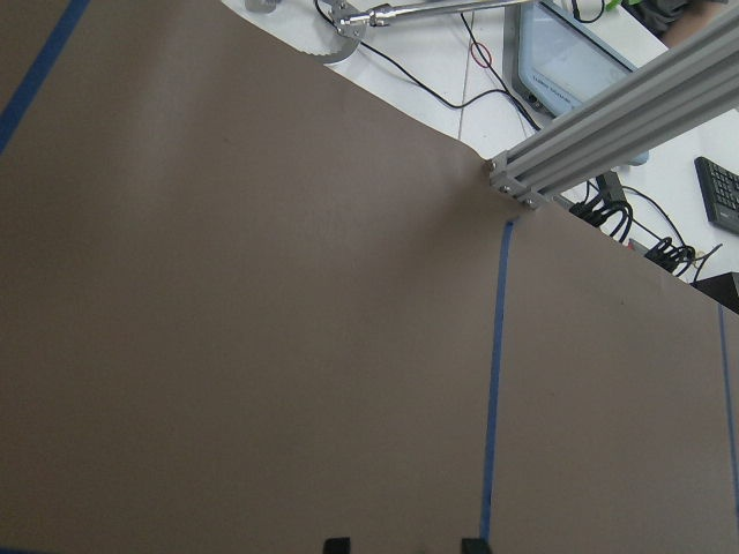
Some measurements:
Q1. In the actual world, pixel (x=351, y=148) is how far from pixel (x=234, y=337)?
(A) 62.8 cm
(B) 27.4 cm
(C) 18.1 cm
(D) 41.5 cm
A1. (C)

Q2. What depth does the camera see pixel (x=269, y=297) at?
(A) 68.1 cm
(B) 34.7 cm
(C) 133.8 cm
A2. (B)

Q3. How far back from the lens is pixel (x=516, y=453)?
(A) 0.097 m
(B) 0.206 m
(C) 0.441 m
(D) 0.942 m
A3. (C)

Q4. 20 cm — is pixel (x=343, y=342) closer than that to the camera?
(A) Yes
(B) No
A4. (B)

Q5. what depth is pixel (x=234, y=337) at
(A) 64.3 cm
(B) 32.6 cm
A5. (B)

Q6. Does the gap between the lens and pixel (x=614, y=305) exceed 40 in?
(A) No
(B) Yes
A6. (A)

